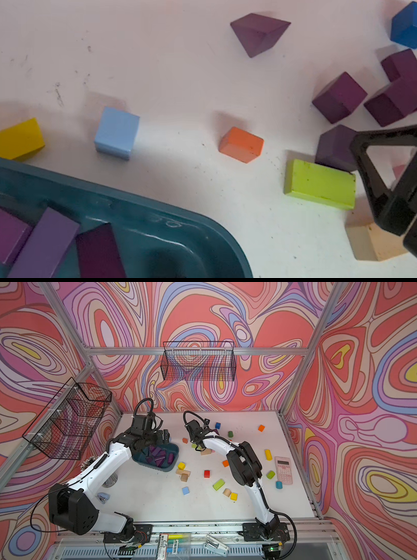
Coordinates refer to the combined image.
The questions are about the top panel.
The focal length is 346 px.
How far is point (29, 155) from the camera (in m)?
0.28
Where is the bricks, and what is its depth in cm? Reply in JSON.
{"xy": [103, 266], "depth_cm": 24.3}
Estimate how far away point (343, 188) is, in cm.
30.7
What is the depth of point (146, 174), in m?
0.30
